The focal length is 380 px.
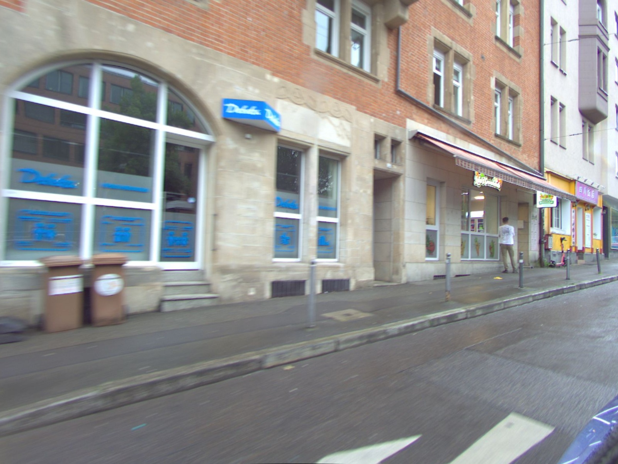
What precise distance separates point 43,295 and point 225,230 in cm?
281

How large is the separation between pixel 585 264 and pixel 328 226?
49.0 feet

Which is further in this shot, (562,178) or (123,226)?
(562,178)

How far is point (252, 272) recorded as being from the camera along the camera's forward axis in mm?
6963

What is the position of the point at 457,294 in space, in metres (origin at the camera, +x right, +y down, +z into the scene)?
(3.13, 1.27, 8.22)

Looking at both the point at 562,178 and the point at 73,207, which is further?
the point at 562,178

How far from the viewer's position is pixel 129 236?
592cm

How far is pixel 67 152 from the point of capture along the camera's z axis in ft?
31.1

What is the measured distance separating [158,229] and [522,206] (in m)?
14.5

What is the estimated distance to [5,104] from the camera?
4.72 m

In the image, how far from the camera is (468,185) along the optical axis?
41.8 ft

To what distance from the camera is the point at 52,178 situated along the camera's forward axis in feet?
17.2

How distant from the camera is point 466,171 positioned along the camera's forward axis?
12.1 meters

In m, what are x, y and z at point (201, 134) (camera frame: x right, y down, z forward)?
(-1.90, -1.66, 6.72)

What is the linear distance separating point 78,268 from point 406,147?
26.6 ft

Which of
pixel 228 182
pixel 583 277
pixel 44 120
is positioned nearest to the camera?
pixel 228 182

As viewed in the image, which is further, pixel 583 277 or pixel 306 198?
pixel 583 277

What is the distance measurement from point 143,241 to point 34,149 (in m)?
5.40

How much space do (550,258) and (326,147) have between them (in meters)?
12.7

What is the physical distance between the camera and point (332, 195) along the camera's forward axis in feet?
29.2

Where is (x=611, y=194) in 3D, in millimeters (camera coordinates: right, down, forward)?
(17231, -2080, 22363)

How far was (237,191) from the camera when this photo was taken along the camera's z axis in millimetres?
6856

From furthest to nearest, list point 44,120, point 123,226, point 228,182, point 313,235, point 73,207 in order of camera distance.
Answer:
point 44,120
point 313,235
point 228,182
point 123,226
point 73,207
